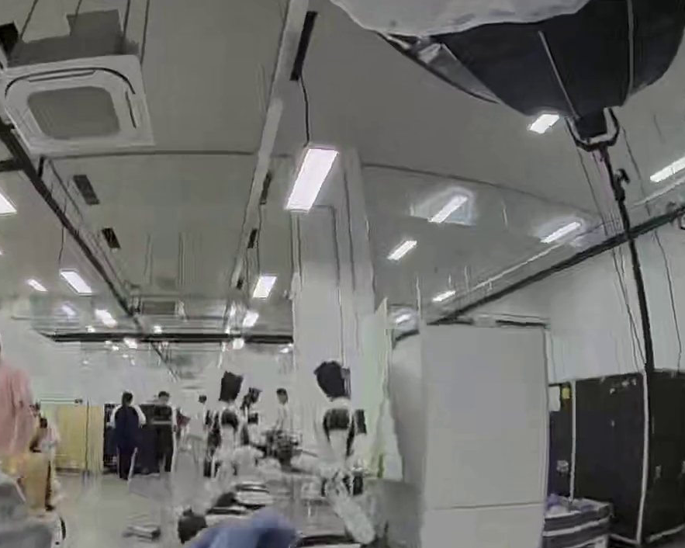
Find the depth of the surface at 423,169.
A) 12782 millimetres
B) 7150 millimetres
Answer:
B
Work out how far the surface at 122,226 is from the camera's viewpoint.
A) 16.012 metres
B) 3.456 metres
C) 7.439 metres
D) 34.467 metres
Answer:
C
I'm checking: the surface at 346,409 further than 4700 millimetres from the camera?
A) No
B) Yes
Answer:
A
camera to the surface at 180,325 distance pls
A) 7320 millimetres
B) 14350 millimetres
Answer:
A
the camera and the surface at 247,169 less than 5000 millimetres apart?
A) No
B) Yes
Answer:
A
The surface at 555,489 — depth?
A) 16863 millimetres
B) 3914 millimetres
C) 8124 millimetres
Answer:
B
